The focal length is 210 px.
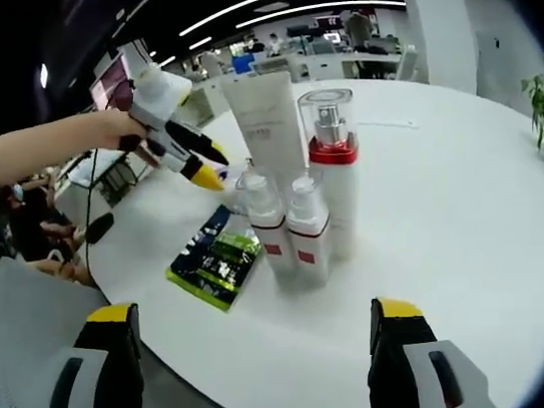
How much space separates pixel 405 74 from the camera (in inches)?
47.17

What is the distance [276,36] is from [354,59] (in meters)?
3.554

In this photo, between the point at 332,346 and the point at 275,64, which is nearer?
the point at 332,346

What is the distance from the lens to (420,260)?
0.622 ft

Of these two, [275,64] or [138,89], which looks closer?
[138,89]

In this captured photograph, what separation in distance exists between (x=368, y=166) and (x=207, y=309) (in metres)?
0.322

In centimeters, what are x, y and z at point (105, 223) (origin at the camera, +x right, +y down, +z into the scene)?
(-42.1, 4.5, 41.8)

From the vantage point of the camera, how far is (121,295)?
250 mm

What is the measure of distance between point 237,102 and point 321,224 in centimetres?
11.7

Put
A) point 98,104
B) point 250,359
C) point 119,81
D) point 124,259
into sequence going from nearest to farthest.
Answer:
point 250,359, point 124,259, point 119,81, point 98,104

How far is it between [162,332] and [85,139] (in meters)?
0.275

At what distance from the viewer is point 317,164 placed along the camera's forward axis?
0.160 m

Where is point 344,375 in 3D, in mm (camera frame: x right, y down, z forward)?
(67, 146, 131)

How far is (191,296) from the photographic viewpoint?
0.231 metres

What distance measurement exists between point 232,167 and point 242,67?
2575mm

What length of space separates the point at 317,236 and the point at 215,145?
0.825 feet

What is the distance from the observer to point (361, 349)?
14.5cm

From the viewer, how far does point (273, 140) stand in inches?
6.71

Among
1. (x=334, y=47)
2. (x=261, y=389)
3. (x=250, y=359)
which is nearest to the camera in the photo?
(x=261, y=389)

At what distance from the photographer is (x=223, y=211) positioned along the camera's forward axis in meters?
0.334

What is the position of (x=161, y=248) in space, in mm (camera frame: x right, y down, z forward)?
(-181, 72, 311)

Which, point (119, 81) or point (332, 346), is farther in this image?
point (119, 81)

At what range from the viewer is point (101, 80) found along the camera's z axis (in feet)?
1.451
